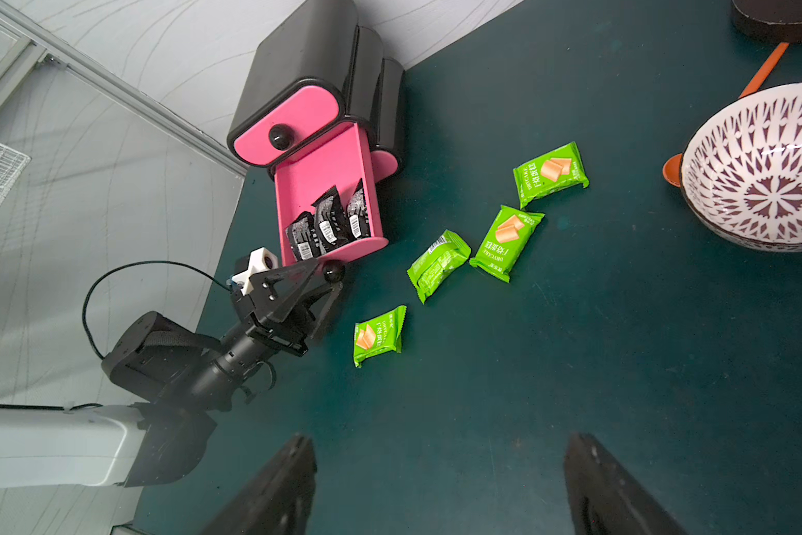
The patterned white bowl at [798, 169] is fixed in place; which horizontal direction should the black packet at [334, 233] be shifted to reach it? right
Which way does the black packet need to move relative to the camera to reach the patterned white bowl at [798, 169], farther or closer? closer
